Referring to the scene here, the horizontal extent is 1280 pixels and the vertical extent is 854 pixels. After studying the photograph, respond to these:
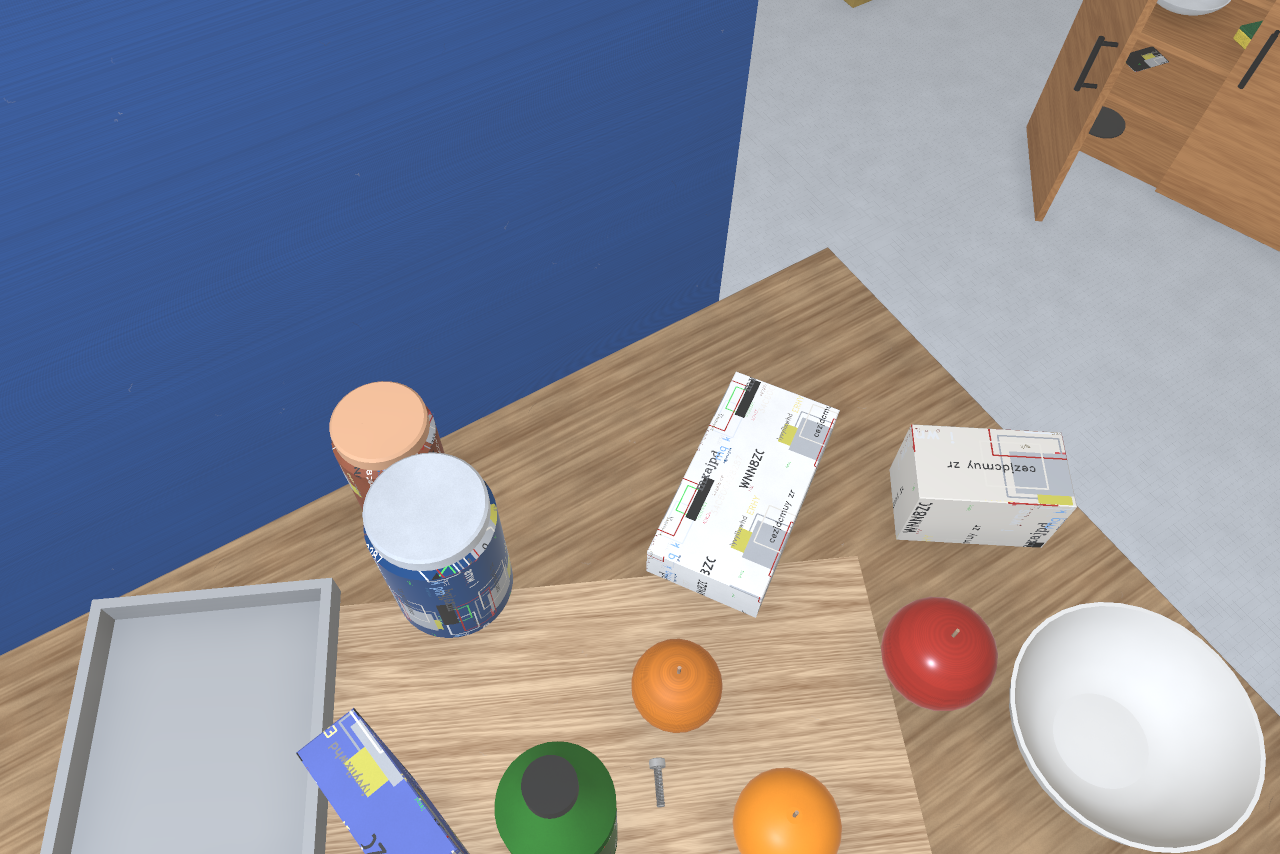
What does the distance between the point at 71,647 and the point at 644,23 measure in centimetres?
67.5

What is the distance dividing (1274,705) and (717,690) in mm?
1173

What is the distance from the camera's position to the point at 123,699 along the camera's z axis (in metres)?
0.694

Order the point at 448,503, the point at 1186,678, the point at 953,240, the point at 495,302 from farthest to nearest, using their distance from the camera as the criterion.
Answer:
the point at 953,240, the point at 495,302, the point at 1186,678, the point at 448,503

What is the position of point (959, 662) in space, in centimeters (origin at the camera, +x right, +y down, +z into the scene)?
(21.6, 15.9, 64.8)

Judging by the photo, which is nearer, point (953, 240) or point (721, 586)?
point (721, 586)

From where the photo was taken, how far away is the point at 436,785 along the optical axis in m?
0.669

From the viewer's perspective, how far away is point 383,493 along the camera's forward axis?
0.636 m

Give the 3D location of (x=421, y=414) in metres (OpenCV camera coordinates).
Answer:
(-0.157, -0.009, 0.690)

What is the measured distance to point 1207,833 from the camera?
0.614m

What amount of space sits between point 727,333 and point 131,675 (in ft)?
1.825

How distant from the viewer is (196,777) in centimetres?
66.6

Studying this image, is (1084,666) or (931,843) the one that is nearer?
(931,843)

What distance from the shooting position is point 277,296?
82.4cm

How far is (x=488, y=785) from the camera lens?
669 mm

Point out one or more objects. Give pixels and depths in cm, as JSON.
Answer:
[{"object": "bolt", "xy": [658, 779], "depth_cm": 66.5}, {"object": "bowl", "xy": [1136, 728], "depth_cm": 69.3}]

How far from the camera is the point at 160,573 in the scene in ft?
3.358

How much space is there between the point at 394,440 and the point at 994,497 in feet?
1.446
